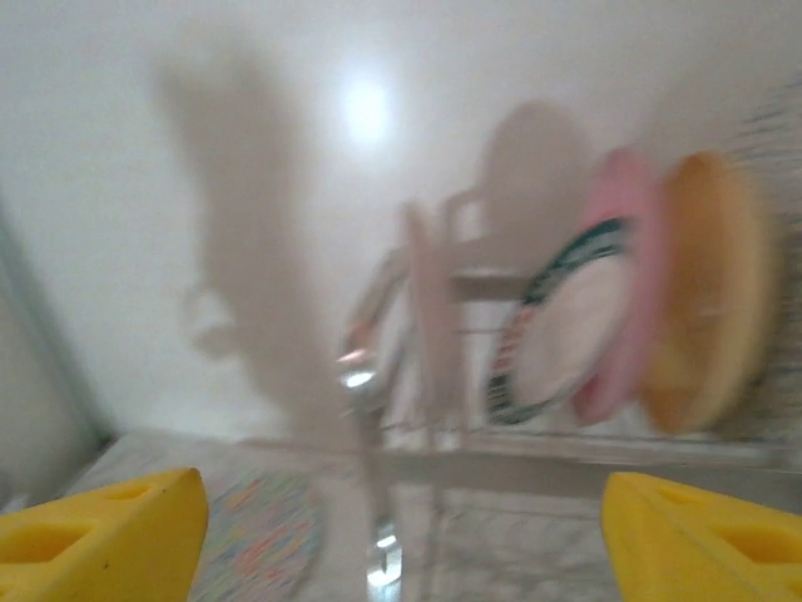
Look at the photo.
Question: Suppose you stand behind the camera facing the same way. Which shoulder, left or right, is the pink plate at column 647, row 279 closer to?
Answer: right

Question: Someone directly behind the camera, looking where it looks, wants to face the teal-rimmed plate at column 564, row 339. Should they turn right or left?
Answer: right

